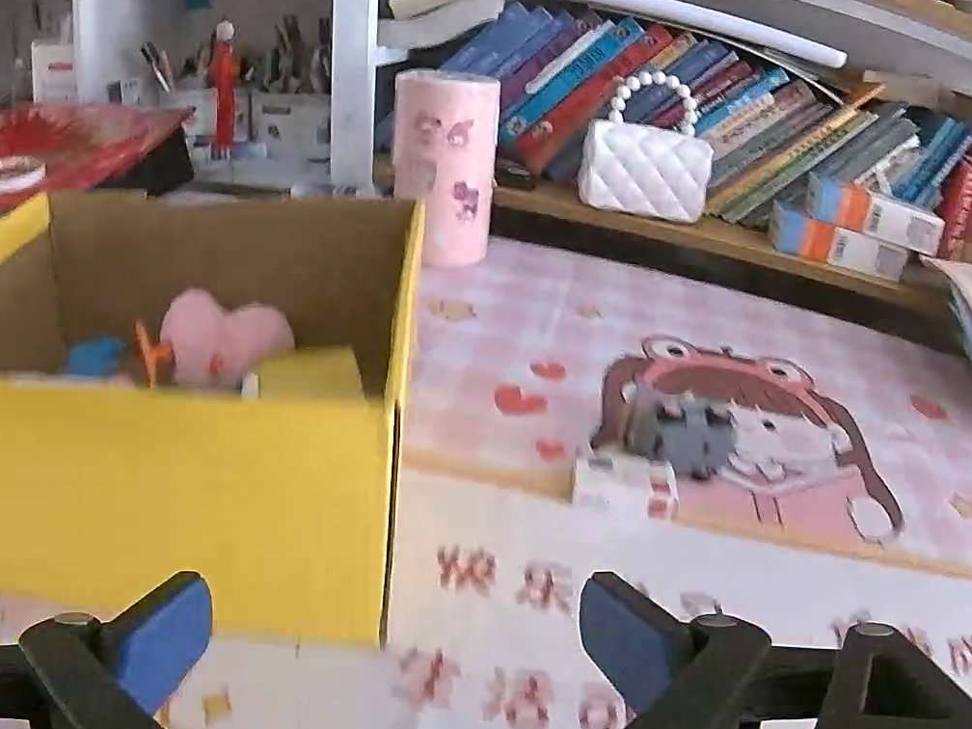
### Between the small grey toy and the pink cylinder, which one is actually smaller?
small grey toy

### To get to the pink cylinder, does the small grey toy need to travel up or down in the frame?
up

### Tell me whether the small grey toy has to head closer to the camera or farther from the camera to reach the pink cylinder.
farther

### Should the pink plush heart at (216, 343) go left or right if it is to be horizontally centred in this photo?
right

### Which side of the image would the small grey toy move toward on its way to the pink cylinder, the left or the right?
left

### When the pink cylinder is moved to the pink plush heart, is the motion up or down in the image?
down

